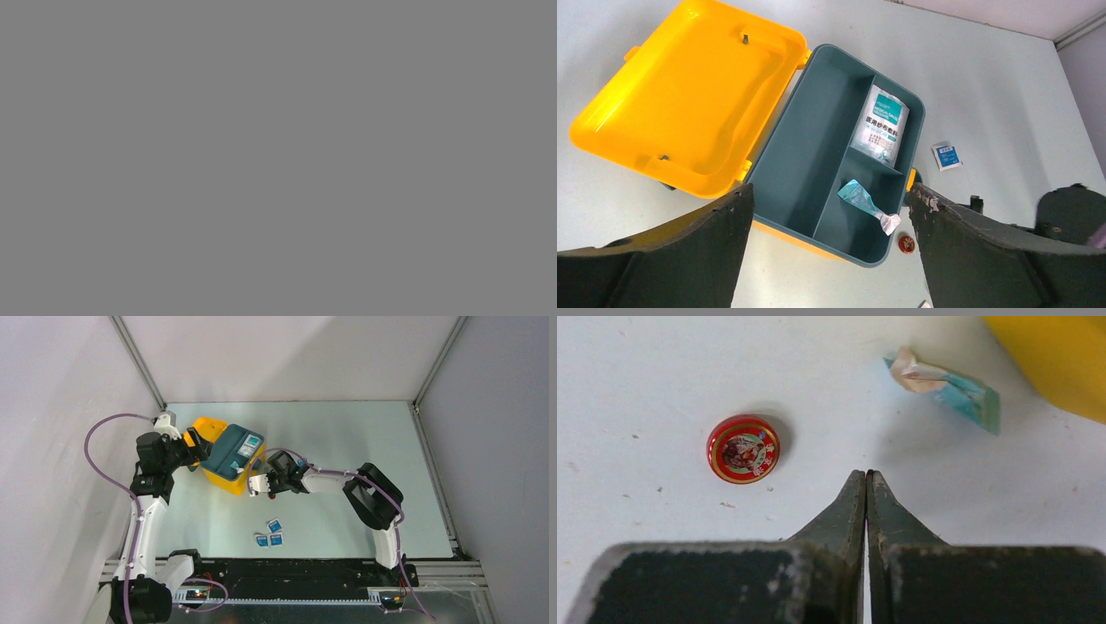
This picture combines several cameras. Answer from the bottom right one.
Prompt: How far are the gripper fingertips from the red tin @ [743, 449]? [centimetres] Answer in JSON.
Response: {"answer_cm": 5}

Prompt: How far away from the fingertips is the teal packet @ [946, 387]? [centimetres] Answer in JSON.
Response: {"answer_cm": 5}

